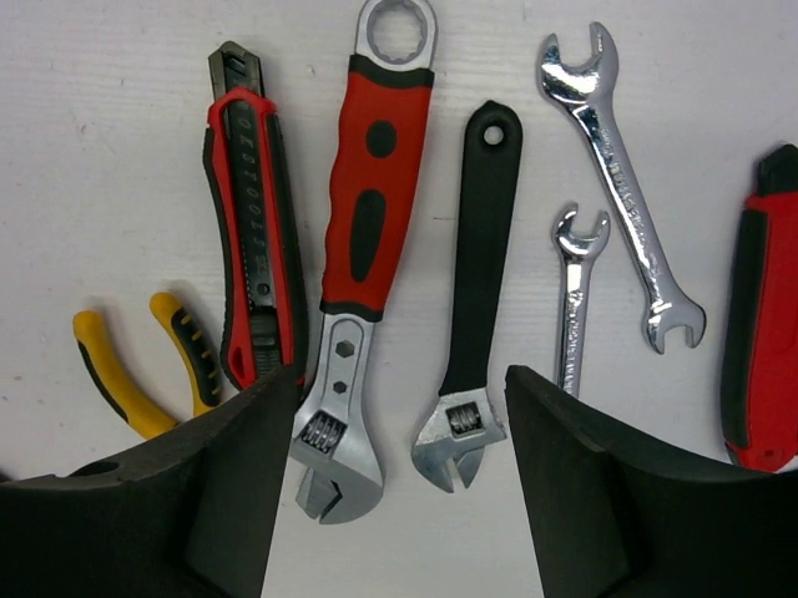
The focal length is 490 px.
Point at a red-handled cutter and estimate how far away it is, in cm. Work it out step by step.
Position in the image: (264, 336)
Edge pixels: (217, 217), (292, 210)
Size in pixels = √((292 - 217)² + (217 - 210)²) = 75 px
True size ≈ 3.1 cm
Depth = focal length · true size / size in pixels = 490 · 3.1 / 75 = 20.3 cm
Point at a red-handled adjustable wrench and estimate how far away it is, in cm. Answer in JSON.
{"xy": [387, 102], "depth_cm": 18.9}
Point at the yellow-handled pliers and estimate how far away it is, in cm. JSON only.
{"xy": [142, 414], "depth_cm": 23.9}
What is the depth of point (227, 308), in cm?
21.8
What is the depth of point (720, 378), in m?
0.24
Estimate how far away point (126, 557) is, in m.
0.06
